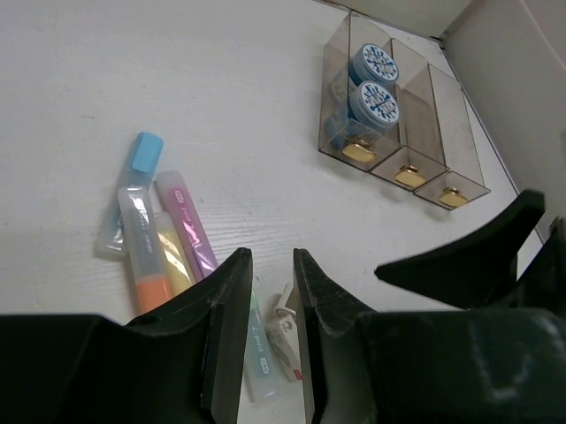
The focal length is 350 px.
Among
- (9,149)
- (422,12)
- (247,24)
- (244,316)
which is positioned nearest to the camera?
(244,316)

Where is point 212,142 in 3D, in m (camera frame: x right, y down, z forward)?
(-0.076, -0.078, 0.361)

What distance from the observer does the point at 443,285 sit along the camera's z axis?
240 mm

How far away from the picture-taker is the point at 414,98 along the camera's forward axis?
593mm

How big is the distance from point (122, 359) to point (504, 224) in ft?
0.717

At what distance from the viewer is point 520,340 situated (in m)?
0.033

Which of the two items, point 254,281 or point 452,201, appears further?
point 452,201

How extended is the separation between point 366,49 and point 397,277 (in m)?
0.324

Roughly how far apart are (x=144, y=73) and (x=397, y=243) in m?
0.349

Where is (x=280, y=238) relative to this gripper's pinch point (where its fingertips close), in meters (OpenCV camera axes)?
(0.001, 0.005, 0.204)

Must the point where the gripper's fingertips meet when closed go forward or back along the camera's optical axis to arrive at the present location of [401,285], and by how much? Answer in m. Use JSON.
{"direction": "forward", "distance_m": 0.108}

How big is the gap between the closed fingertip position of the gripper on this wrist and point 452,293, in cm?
15.7

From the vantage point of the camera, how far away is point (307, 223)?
1.241ft

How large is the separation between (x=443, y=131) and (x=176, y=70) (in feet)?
1.435

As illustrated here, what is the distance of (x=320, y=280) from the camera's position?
10.4cm

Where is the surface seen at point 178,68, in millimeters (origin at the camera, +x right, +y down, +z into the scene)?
(-118, -164, 380)

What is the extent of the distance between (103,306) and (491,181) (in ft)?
2.108

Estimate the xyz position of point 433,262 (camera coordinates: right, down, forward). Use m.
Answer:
(0.101, 0.031, 0.234)

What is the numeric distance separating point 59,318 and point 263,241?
12.11 inches

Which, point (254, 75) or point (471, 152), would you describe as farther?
point (471, 152)

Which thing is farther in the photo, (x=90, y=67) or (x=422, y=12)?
(x=422, y=12)

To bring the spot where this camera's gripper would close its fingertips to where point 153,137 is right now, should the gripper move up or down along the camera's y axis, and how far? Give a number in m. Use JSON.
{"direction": "up", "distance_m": 0.089}

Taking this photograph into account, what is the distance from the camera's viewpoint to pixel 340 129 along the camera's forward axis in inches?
15.52

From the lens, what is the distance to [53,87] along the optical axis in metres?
0.303

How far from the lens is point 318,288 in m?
0.096

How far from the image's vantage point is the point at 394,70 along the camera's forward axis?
458 mm

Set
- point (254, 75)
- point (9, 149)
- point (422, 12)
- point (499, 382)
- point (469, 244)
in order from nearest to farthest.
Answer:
point (499, 382)
point (469, 244)
point (9, 149)
point (254, 75)
point (422, 12)
